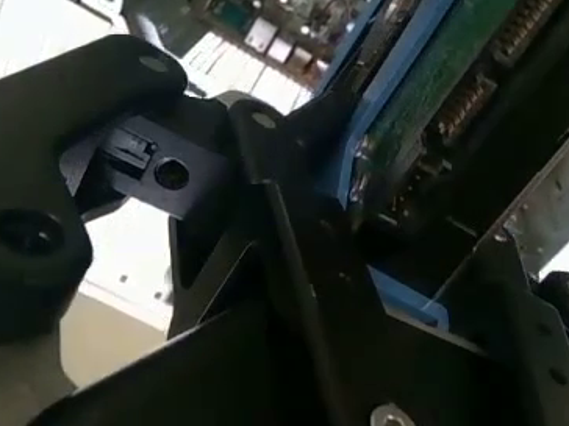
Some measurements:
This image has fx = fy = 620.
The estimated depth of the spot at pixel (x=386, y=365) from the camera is 7.5 centimeters.
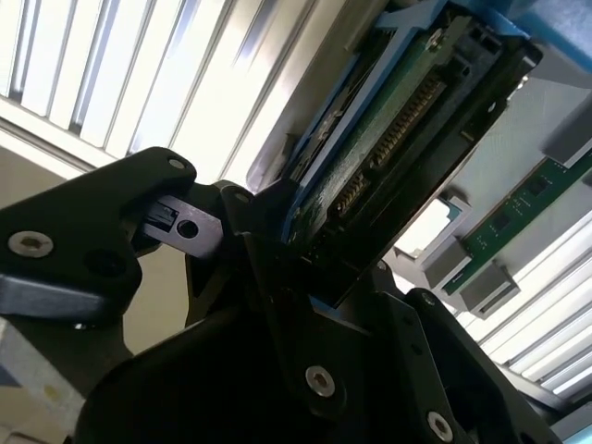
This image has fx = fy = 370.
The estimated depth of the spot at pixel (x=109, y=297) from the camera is 6.6 centimeters.
